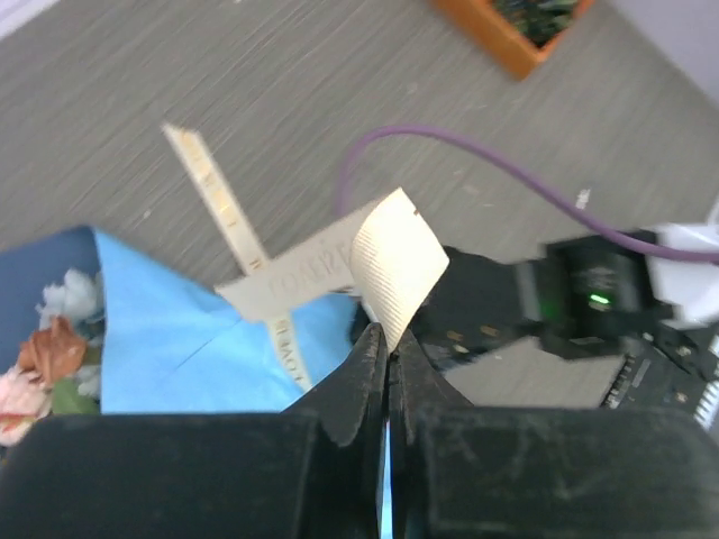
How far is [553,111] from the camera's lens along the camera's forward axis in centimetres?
60.0

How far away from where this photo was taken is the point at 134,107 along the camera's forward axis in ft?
1.620

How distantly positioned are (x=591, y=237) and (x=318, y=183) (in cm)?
29.1

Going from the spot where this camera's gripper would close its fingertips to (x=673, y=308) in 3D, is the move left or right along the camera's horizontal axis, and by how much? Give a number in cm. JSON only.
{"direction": "right", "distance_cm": 17.9}

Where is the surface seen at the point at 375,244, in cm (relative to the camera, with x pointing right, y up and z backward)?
(0.4, 0.7, -12.5)

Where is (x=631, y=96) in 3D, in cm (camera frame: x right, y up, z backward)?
(37.1, 23.7, -63.4)

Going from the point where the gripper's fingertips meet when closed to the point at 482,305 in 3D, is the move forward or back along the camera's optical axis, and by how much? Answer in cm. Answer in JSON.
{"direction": "forward", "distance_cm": 13.0}

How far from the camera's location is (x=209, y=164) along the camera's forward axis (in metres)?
0.497

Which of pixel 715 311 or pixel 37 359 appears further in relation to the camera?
pixel 37 359

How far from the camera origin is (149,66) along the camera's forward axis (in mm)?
506

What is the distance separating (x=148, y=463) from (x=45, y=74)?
1.866 feet

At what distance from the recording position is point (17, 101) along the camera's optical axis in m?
0.473

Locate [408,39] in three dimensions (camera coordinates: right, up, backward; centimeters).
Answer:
(5.9, 27.4, -57.6)

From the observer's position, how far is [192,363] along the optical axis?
0.406 meters

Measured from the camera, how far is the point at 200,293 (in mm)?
436

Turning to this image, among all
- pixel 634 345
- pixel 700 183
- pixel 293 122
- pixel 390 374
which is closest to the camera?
pixel 390 374

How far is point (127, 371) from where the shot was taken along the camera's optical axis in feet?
1.258

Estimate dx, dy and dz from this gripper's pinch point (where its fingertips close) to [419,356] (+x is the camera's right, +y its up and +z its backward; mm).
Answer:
(6, -1, 38)

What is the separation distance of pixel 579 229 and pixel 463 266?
1.165ft

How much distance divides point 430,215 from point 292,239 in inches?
6.08

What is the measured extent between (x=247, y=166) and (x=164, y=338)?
0.642 ft

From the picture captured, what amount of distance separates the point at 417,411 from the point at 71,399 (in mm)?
391

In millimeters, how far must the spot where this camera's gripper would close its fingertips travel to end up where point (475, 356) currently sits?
230

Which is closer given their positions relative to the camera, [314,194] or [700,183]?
[314,194]

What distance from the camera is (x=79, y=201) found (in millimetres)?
464

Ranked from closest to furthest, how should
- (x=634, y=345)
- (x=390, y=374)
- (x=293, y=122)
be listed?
1. (x=390, y=374)
2. (x=634, y=345)
3. (x=293, y=122)

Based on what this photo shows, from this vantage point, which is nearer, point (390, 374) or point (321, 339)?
point (390, 374)
